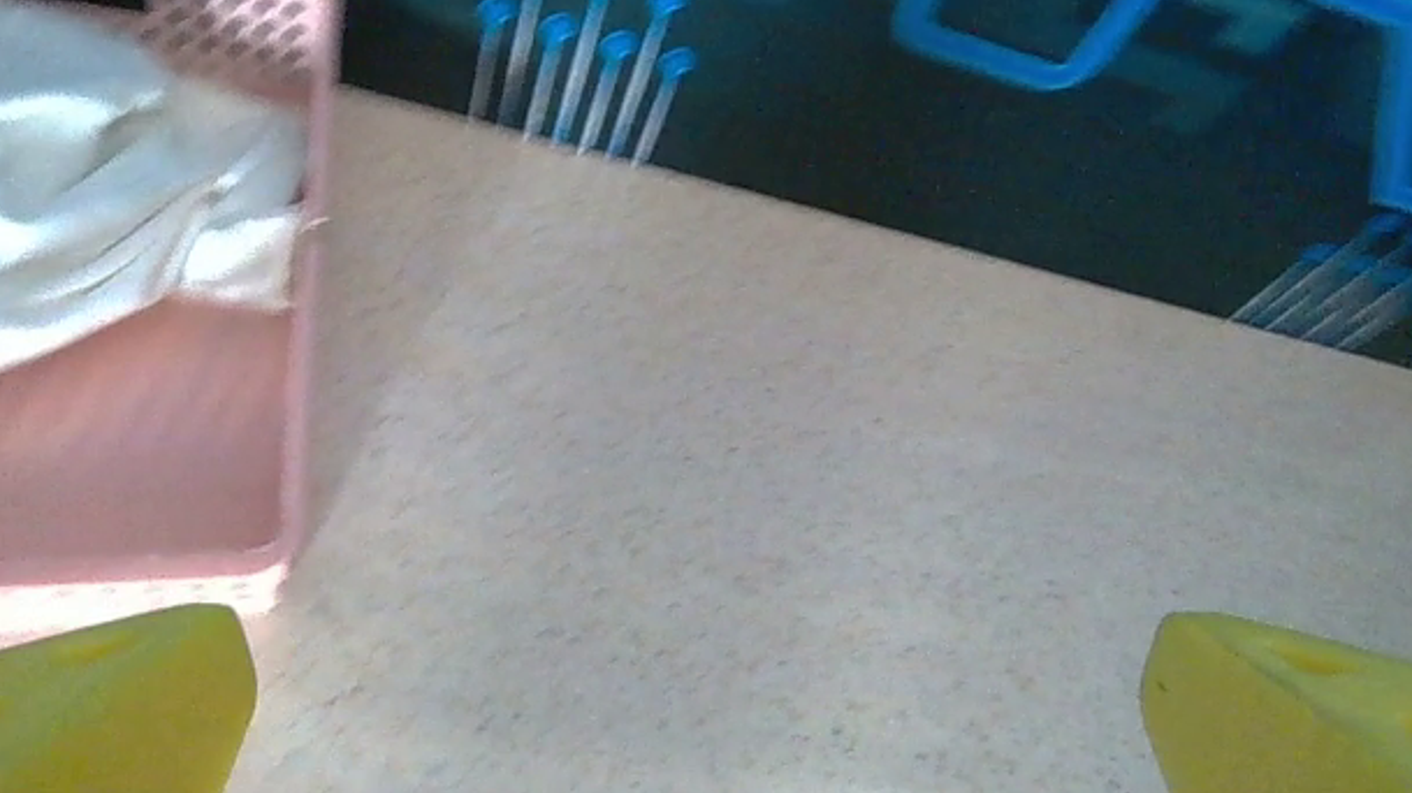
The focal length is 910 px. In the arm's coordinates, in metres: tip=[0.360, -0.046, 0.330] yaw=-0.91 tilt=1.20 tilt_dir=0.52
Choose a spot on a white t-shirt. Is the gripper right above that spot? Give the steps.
White t-shirt: at (79, 200)
Going straight down, the gripper lands: below the picture
Error right in the picture ≈ -0.199 m
Error up in the picture ≈ 0.256 m
Picture right, in the arm's axes = (cos(yaw), sin(yaw)) = (cos(-0.91), sin(-0.91)) = (0.614, -0.790)
Picture up, in the arm's axes = (-sin(yaw), cos(yaw)) = (0.790, 0.614)
Move = error right × picture right + error up × picture up = -0.199 × (0.614, -0.790) + 0.256 × (0.790, 0.614) = (0.080, 0.314) m
Target = tip + move = (0.360, -0.046) + (0.080, 0.314) = (0.440, 0.268) m
Length of the move = √(0.080² + 0.314²) = 0.324 m
Lined up (within 0.02 m)? 0.324 ≥ 0.02, so no
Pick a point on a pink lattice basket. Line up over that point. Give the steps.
Pink lattice basket: at (300, 230)
Going straight down, the gripper lands: below the picture
Error right in the picture ≈ -0.106 m
Error up in the picture ≈ 0.257 m
Picture right, in the arm's axes = (cos(yaw), sin(yaw)) = (cos(-0.91), sin(-0.91)) = (0.614, -0.790)
Picture up, in the arm's axes = (-sin(yaw), cos(yaw)) = (0.790, 0.614)
Move = error right × picture right + error up × picture up = -0.106 × (0.614, -0.790) + 0.257 × (0.790, 0.614) = (0.138, 0.242) m
Target = tip + move = (0.360, -0.046) + (0.138, 0.242) = (0.498, 0.196) m
Length of the move = √(0.138² + 0.242²) = 0.279 m
Already lined up (within 0.02 m)? 0.279 ≥ 0.02, so no
